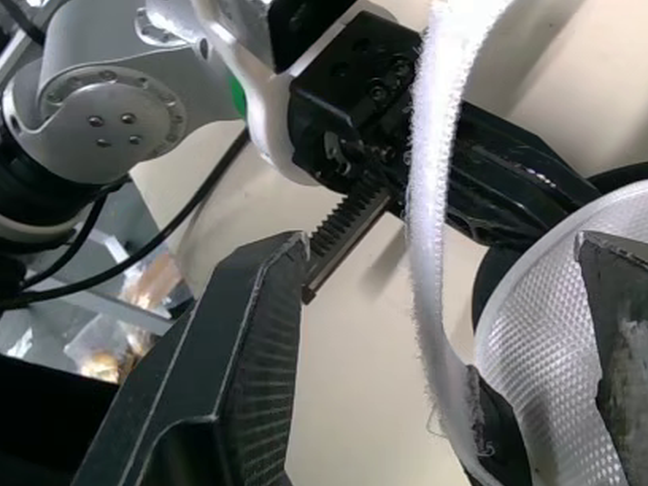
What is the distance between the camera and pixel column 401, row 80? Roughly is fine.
7 inches
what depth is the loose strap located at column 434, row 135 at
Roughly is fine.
3 inches
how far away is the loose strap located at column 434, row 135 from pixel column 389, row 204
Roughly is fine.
5 inches
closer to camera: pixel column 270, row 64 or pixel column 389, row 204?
Pixel column 270, row 64
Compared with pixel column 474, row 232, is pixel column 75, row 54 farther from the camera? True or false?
True
